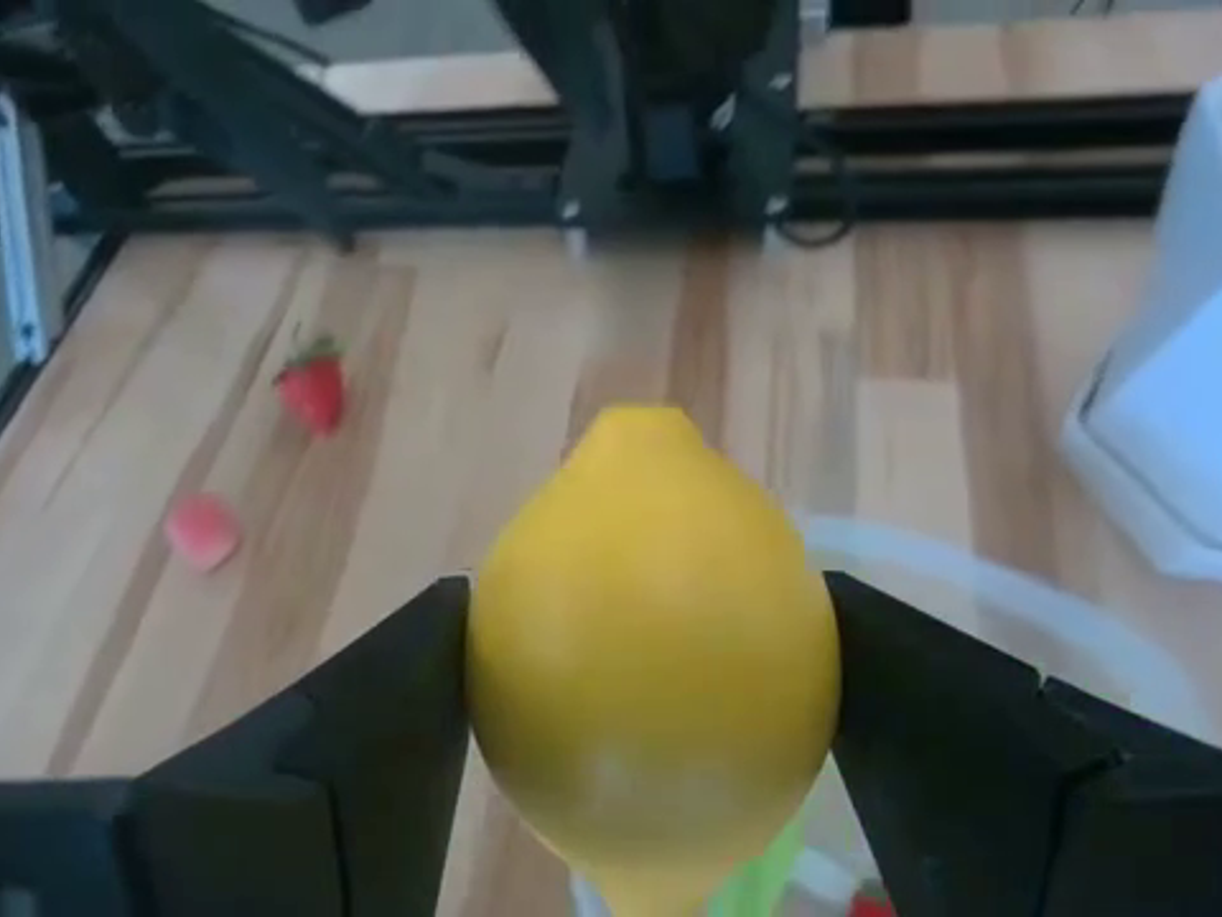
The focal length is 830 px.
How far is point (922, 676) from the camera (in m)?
0.08
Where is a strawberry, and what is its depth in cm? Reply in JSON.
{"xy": [309, 383], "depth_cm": 40.2}
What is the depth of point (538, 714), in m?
0.08
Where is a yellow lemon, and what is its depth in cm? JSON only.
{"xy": [653, 627], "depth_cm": 8.1}
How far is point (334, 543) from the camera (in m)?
0.38
